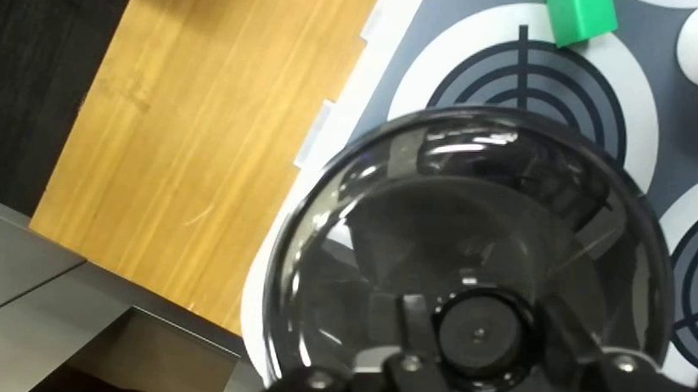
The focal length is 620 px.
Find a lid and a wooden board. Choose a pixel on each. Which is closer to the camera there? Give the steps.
Lid: pixel (471, 222), depth ≈ 17.6 cm
Wooden board: pixel (238, 44), depth ≈ 76.5 cm
Compare the depths: 17.6 < 76.5
Closer: lid
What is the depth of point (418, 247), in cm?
17.7
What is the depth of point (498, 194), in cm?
17.6
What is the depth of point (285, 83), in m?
0.776
